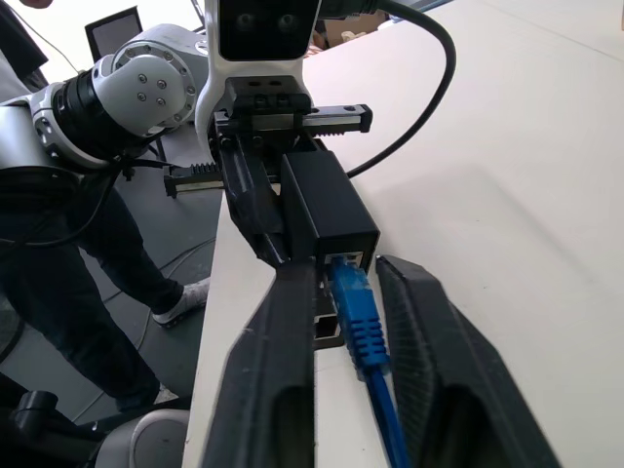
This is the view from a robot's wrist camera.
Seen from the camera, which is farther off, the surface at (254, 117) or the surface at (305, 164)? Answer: surface at (254, 117)
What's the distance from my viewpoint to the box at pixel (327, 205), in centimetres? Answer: 11.1
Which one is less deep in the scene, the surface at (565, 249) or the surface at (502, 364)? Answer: surface at (502, 364)
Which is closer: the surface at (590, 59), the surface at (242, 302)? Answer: surface at (242, 302)
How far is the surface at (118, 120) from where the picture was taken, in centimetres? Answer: 23.4
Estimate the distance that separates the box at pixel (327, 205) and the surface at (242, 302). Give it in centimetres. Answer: 17.1
